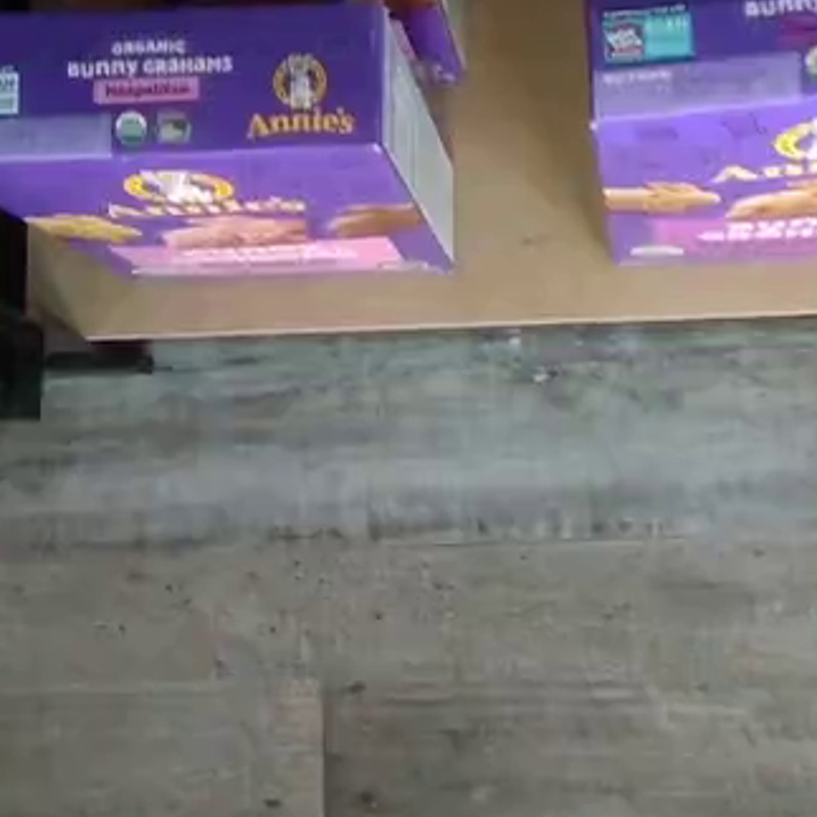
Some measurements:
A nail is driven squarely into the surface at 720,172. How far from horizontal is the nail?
Approx. 1°

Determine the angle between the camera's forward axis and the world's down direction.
Approx. 10°

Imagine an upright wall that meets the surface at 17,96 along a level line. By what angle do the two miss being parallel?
Approx. 89°

